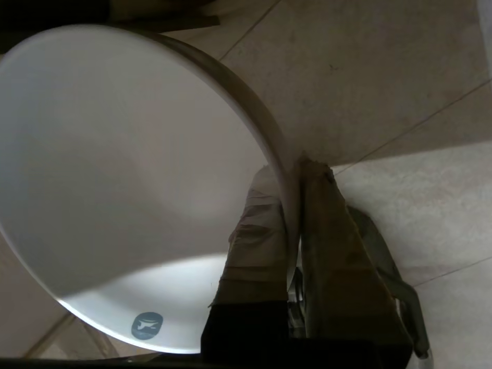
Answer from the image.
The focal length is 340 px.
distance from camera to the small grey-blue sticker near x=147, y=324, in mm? It's 158 mm away.
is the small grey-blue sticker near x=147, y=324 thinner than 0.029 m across Yep
